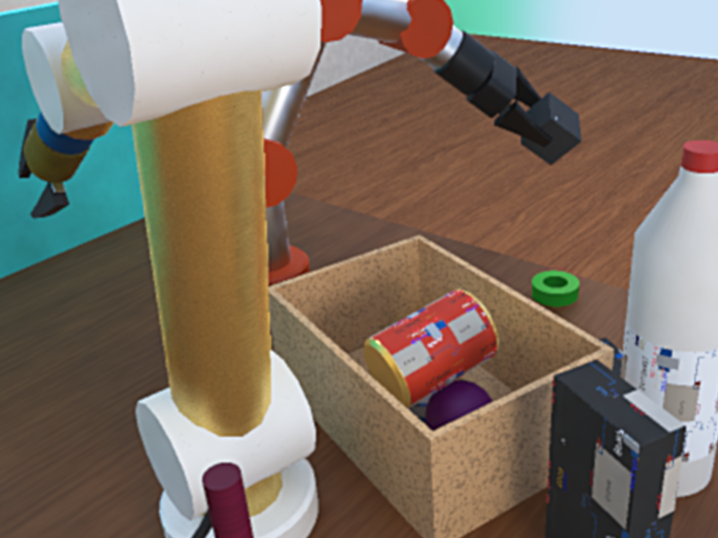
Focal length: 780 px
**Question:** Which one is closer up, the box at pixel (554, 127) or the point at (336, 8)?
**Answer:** The point at (336, 8).

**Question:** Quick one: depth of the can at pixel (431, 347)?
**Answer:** Around 0.696 m.

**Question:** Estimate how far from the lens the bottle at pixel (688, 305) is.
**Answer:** Around 0.590 m.

